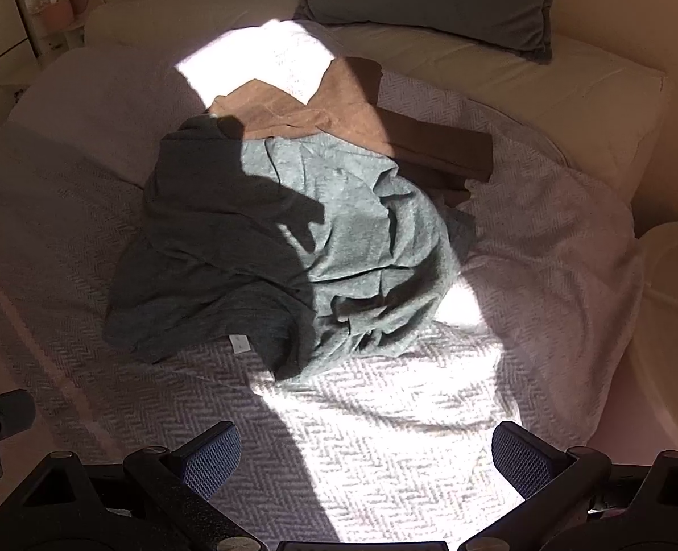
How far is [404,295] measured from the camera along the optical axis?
0.339 meters

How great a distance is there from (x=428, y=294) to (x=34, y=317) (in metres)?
0.554

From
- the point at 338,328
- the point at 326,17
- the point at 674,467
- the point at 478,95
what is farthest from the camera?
the point at 326,17

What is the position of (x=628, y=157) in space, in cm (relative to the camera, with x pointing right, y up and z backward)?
(38.0, 17.3, -46.0)

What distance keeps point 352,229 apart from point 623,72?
428mm

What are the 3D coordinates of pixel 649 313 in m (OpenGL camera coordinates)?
(0.400, -0.037, -0.443)

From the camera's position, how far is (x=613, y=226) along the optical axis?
1.413ft

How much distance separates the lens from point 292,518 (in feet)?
0.960

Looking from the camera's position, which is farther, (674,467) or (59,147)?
(59,147)

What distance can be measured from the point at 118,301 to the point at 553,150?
1.660 feet

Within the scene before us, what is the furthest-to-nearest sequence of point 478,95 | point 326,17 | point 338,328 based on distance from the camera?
point 326,17 > point 478,95 > point 338,328

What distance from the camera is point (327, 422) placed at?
1.030 ft

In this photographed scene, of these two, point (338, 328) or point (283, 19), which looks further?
point (283, 19)

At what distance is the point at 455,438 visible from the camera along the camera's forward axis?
0.303 metres

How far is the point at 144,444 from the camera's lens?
0.331 meters

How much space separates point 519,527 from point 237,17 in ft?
2.687

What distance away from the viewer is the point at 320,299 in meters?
0.347

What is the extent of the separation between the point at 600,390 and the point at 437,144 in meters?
0.332

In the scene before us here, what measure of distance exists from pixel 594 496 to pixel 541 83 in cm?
53.0

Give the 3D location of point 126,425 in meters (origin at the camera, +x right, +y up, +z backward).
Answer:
(-0.207, -0.137, -0.355)

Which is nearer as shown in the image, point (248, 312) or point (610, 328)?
point (248, 312)

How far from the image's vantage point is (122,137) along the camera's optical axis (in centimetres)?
54.0

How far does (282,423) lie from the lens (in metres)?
0.319
